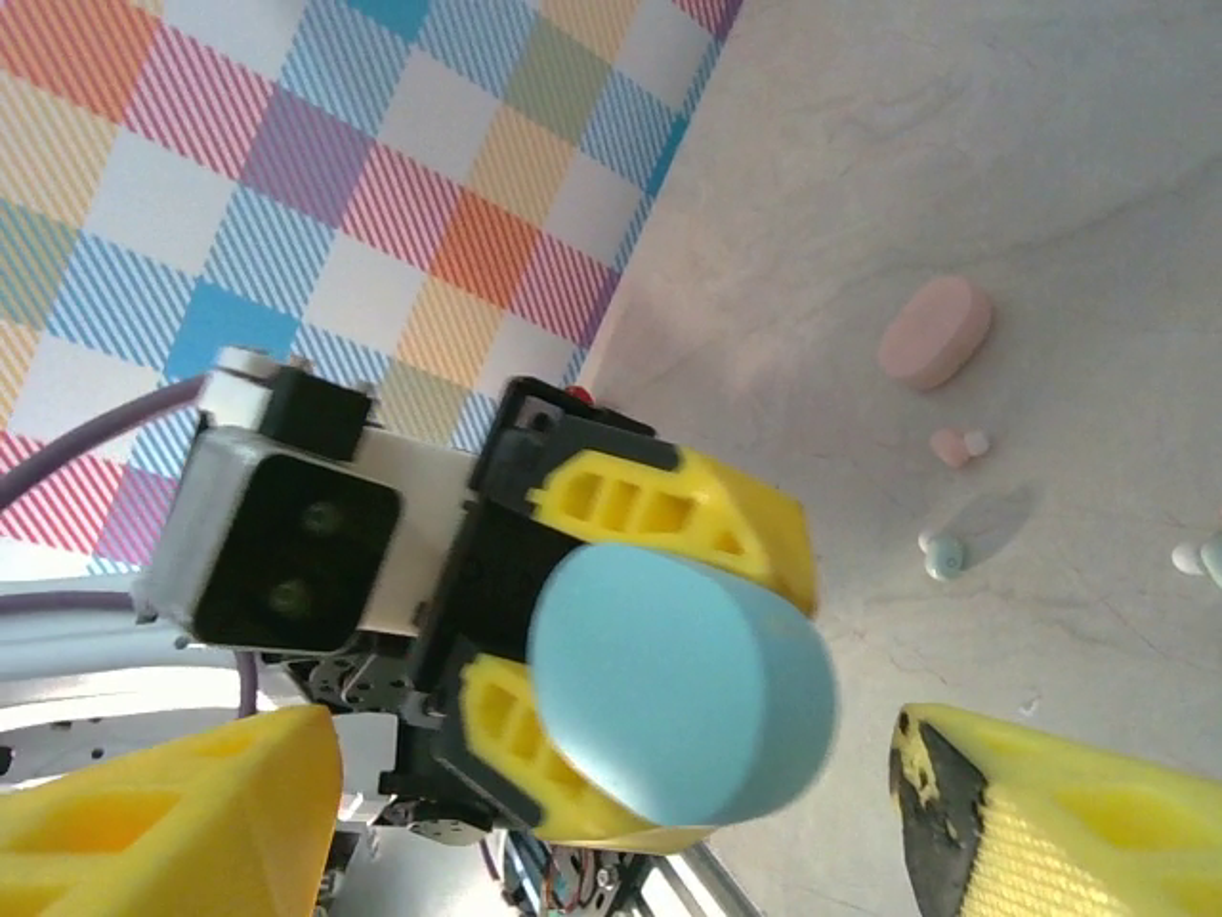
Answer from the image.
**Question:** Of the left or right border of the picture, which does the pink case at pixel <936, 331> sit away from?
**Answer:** Left.

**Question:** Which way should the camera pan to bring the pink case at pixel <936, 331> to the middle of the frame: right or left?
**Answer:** Right.

